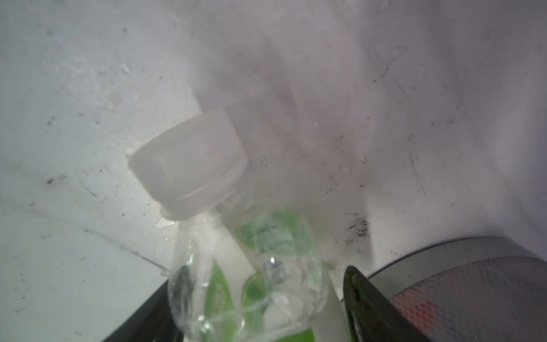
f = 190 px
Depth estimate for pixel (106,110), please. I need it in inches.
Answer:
3.2
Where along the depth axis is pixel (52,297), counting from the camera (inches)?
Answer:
4.8
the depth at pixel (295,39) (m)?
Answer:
0.078
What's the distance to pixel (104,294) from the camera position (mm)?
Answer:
127
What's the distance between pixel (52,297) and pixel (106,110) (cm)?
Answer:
12.9
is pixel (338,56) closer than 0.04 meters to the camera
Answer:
No
